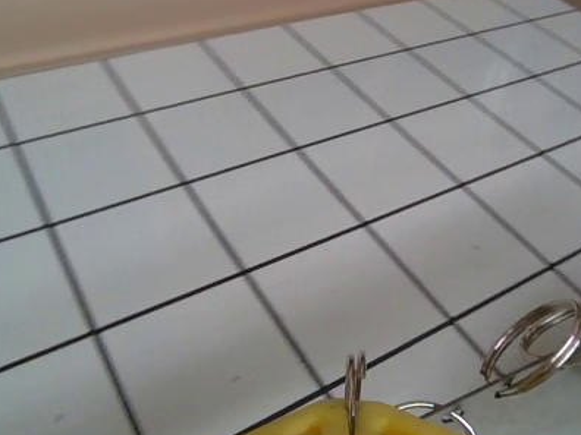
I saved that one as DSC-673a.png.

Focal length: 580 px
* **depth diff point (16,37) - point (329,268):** 16.3 cm
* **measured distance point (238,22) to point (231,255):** 36.3 cm
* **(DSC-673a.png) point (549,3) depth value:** 75.2 cm
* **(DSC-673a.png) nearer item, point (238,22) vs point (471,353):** point (471,353)
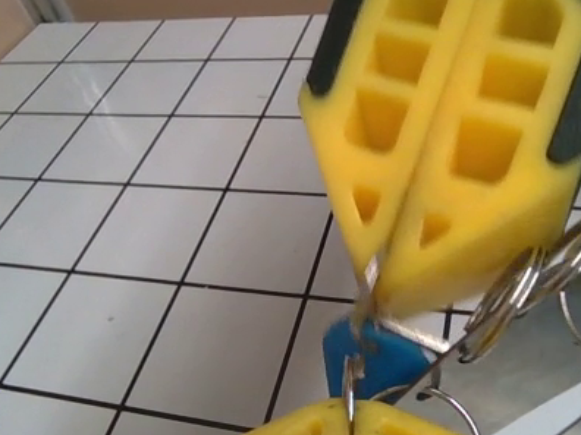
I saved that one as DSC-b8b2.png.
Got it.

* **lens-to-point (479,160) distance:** 10.0 cm
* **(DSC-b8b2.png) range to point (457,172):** 10.1 cm
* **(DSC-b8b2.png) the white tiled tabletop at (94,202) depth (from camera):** 53.4 cm
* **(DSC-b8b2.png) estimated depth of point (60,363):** 41.9 cm
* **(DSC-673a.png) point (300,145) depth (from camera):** 49.6 cm
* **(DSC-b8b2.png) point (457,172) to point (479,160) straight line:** 0.4 cm
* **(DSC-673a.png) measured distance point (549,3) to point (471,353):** 59.2 cm
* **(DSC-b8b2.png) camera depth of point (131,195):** 52.9 cm
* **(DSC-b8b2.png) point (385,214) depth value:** 9.7 cm
